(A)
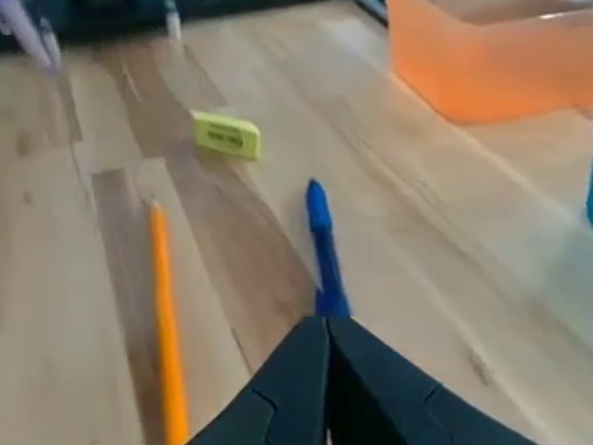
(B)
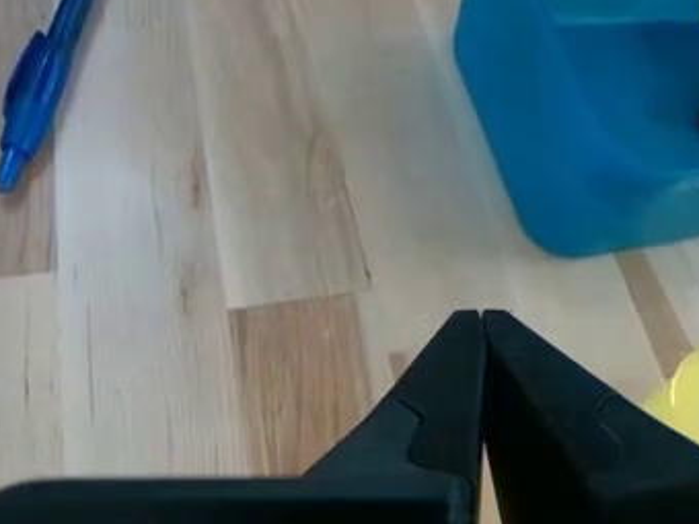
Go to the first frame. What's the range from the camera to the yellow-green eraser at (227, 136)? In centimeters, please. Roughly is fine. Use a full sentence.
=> In camera coordinates, the yellow-green eraser at (227, 136) has a depth of 34 cm.
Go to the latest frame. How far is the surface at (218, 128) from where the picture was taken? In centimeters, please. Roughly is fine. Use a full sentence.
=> The estimated depth of the surface at (218, 128) from the camera is 23 cm.
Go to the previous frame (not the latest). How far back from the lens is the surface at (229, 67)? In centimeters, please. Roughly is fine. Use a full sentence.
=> The camera's distance to the surface at (229, 67) comes out to 45 cm.
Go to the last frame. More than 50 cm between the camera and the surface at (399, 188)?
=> no
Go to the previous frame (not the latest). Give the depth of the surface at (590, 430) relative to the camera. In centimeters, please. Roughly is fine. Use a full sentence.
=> The surface at (590, 430) sits 20 cm from the camera.
